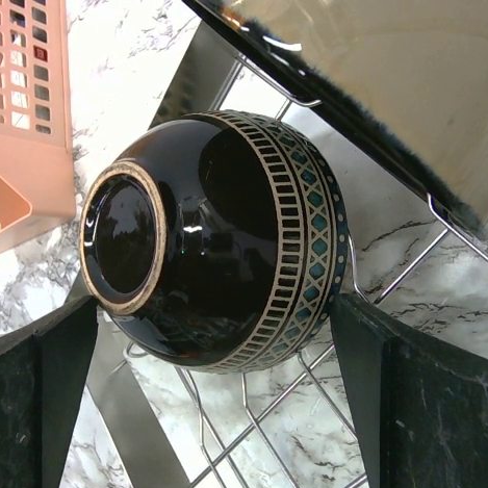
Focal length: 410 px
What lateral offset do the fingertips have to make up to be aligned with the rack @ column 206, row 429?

Left: 0.4 inches.

